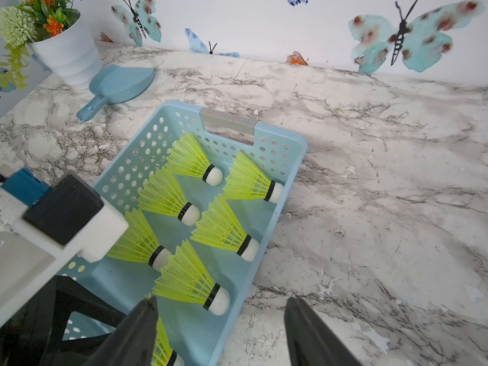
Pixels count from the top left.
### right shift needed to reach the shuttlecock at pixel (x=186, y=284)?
No

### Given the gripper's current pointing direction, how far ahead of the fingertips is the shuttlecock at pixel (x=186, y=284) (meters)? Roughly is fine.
0.12 meters

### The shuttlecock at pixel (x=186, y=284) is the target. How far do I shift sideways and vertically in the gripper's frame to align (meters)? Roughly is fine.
Left by 0.03 meters, down by 0.11 meters

